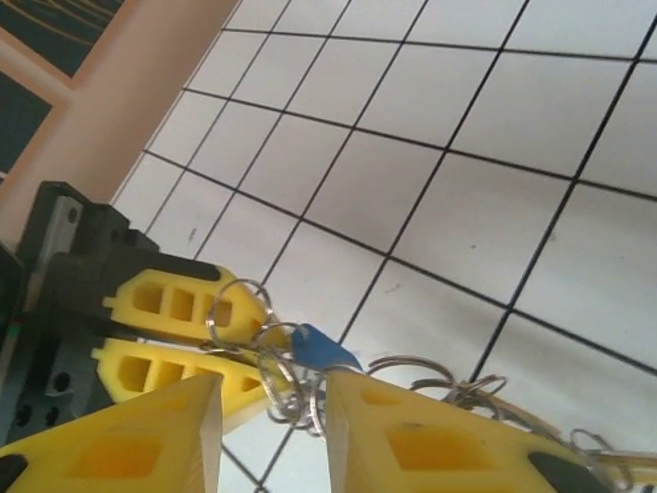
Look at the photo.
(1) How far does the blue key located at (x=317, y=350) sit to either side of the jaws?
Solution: 0.7 in right
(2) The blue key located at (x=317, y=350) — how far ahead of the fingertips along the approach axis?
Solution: 2.8 in
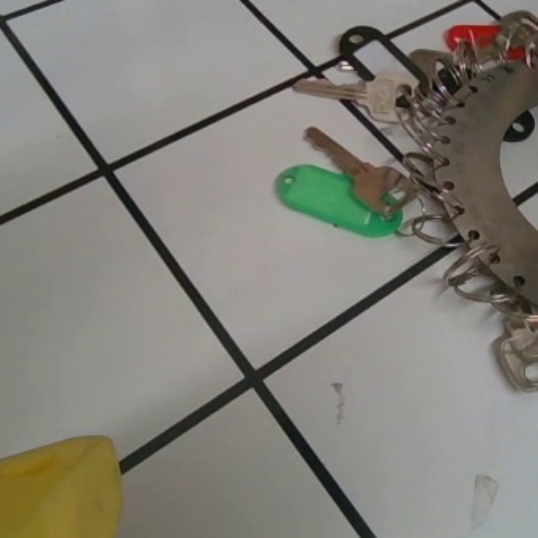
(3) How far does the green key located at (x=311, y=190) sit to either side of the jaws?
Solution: 0.3 in left
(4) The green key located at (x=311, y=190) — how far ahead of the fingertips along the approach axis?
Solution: 6.0 in
